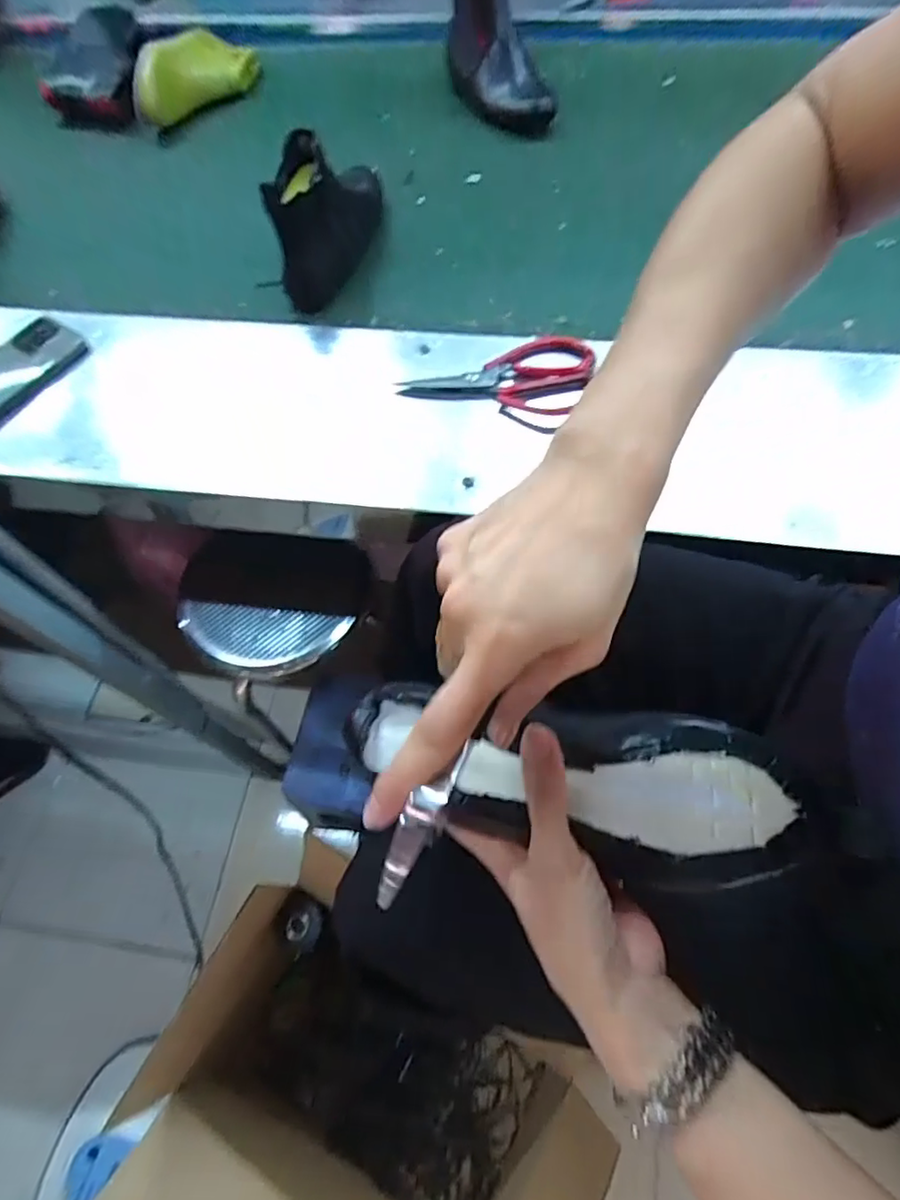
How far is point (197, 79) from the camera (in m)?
0.858
